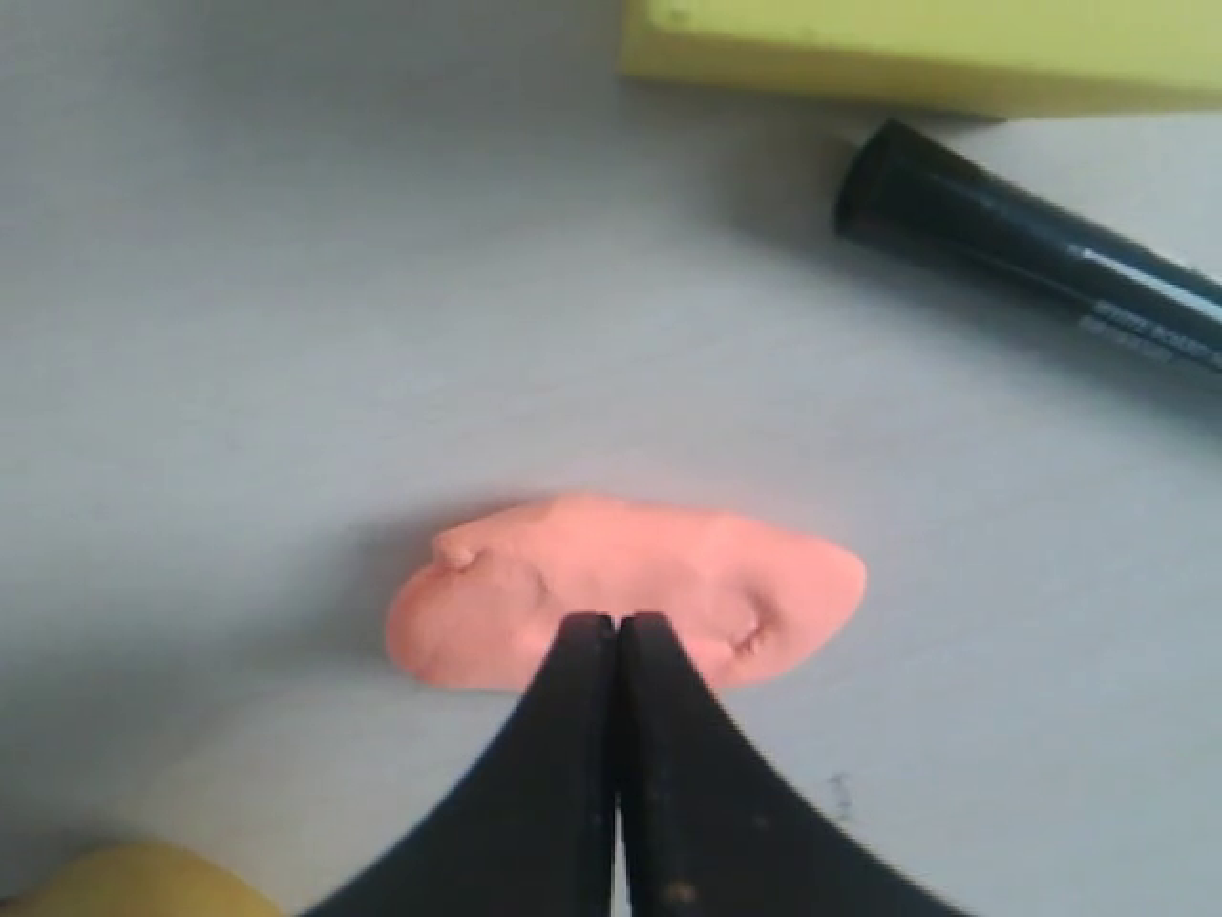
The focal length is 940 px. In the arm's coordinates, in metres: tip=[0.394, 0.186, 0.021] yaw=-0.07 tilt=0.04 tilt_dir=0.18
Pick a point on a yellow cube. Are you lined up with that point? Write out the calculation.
Yellow cube: pixel (1003, 58)
Spot straight below the gripper: (610, 584)
Error right in the image ≈ 0.030 m
Error up in the image ≈ 0.075 m
Image right, in the arm's axes = (cos(yaw), sin(yaw)) = (cos(-0.07), sin(-0.07)) = (0.998, -0.070)
Image up, in the arm's axes = (-sin(yaw), cos(yaw)) = (0.070, 0.998)
Move = error right · image right + error up · image up = 0.030 · (0.998, -0.070) + 0.075 · (0.070, 0.998) = (0.035, 0.073) m
New position = tip + move = (0.394, 0.186) + (0.035, 0.073) = (0.429, 0.259) m
Length of the move = √(0.035² + 0.073²) = 0.081 m
Lined up (within 0.02 m)? 0.081 ≥ 0.02, so no
